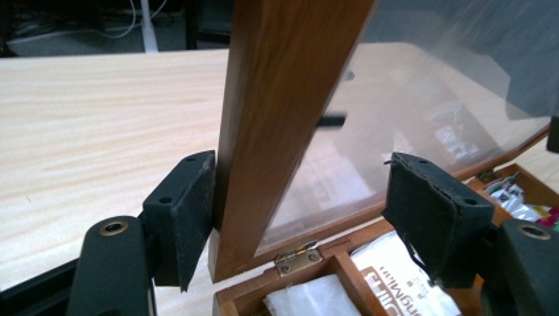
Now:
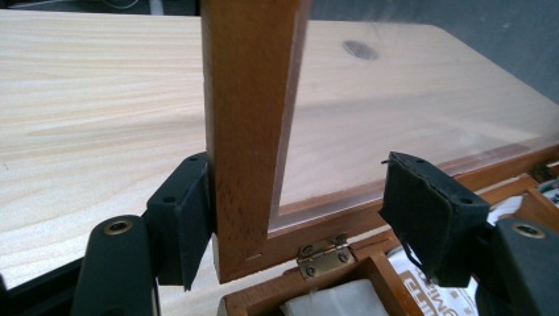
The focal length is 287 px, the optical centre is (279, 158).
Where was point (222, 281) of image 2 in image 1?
[214, 281]
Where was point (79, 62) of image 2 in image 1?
[84, 102]
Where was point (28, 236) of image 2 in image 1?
[51, 257]
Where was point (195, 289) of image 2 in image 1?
[193, 292]
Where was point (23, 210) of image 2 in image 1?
[45, 235]
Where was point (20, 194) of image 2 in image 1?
[42, 222]
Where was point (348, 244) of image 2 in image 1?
[316, 246]
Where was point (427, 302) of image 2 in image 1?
[387, 290]
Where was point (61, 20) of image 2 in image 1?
[66, 64]
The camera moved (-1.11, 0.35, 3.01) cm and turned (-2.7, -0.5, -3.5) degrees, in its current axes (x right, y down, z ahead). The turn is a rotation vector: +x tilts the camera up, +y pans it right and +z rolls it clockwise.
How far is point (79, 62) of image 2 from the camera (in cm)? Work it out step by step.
Same point in image 1: (84, 102)
Lens distortion: small
Corrected for the turn = (84, 102) rotated by (2.7, 0.5, 3.5) degrees = (90, 76)
Shift in y = 76 - 62 = 14 px
Pixels from centre = 76 - 158 = -82 px
Depth = (focal length × move down - pixels from centre × move ahead) / shift = (287 × 0.35 - (-82) × 3.01) / 14 = (100.45 - (-246.82)) / 14 = 347.27 / 14 = 24.8 cm
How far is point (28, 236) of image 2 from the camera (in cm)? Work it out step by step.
Same point in image 1: (51, 257)
Lens distortion: small
Corrected for the turn = (51, 257) rotated by (2.7, 0.5, 3.5) degrees = (53, 228)
Shift in x = 53 - 28 = 25 px
Pixels from centre = 53 - 279 = -226 px
Depth = (focal length × move right - pixels from centre × move ahead) / shift = (287 × (-1.11) - (-226) × 3.01) / 25 = (-318.57 - (-680.26)) / 25 = 361.69 / 25 = 14.5 cm
